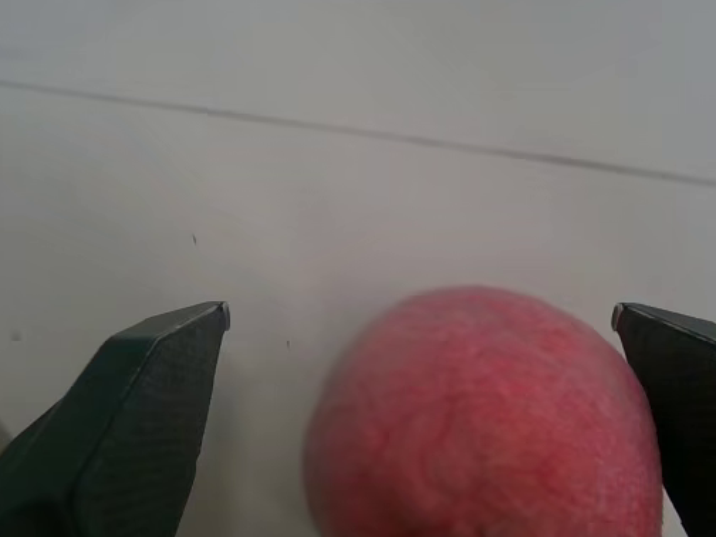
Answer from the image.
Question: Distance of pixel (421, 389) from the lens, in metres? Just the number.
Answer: 0.071

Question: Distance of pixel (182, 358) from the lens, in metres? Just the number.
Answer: 0.080

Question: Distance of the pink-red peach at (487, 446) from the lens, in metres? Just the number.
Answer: 0.065

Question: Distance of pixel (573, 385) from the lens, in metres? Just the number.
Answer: 0.070

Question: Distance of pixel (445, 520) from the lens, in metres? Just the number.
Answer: 0.064

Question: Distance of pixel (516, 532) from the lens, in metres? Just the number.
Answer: 0.062

